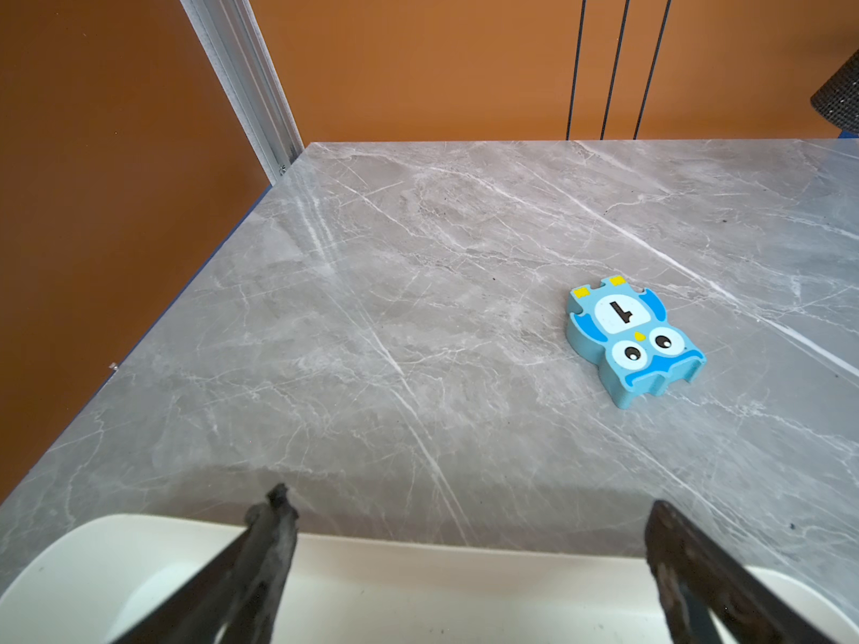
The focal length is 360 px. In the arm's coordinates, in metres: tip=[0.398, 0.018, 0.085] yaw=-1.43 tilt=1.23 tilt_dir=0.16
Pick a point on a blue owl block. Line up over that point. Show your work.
Blue owl block: at (633, 339)
Spot straight below the gripper: (483, 577)
Gap right in the image ~ 0.083 m
Gap up in the image ~ 0.095 m
Image right, in the arm's axes = (cos(yaw), sin(yaw)) = (cos(-1.43), sin(-1.43)) = (0.140, -0.990)
Image up, in the arm's axes = (-sin(yaw), cos(yaw)) = (0.990, 0.140)
Move = gap right * image right + gap up * image up = 0.083 * (0.140, -0.990) + 0.095 * (0.990, 0.140) = (0.106, -0.069) m
New position = tip + move = (0.398, 0.018) + (0.106, -0.069) = (0.504, -0.051) m
Length of the move = sqrt(0.106**2 + (-0.069)**2) = 0.126 m
Lined up to begin with (within 0.02 m)? 0.126 >= 0.02, so no
